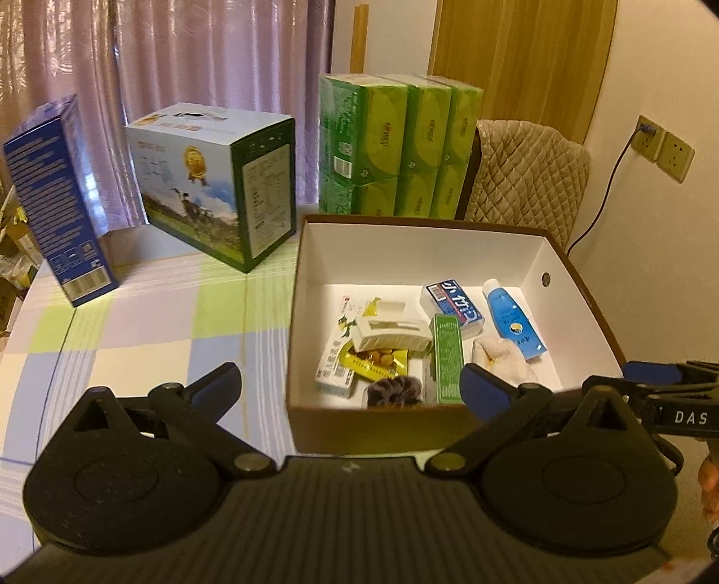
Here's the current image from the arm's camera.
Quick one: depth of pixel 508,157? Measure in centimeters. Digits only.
60
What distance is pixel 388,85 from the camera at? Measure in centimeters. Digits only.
36
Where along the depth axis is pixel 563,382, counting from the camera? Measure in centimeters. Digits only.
37
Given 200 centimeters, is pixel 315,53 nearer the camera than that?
yes
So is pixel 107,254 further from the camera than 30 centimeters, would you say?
yes
